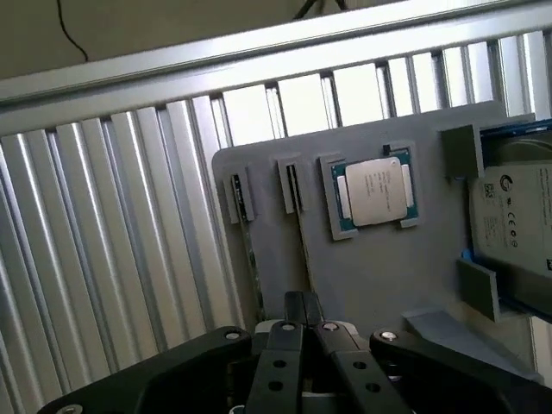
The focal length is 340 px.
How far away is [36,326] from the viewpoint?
0.822ft

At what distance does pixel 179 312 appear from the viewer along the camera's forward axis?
0.252 metres

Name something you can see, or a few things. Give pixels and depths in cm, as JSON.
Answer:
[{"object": "processor", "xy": [375, 194], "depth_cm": 22.8}]

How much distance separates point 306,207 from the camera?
8.59 inches

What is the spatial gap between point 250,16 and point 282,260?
3.301 ft

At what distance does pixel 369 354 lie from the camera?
9.2 cm

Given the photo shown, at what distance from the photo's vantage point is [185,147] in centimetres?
24.3

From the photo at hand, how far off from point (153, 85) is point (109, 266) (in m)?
0.135

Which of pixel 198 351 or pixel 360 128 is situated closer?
pixel 198 351

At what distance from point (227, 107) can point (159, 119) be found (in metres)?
0.050

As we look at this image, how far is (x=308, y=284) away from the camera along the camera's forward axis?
24.7 centimetres

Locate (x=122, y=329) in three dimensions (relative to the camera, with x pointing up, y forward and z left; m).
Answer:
(-0.089, 0.252, 0.114)

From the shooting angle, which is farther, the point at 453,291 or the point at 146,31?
the point at 146,31

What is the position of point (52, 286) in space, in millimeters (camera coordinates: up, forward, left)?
(-56, 248, 165)

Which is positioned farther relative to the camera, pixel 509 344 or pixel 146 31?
pixel 146 31

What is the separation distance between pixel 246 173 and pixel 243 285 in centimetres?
8.3

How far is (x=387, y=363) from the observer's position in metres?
0.100

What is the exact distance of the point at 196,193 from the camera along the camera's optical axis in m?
0.246
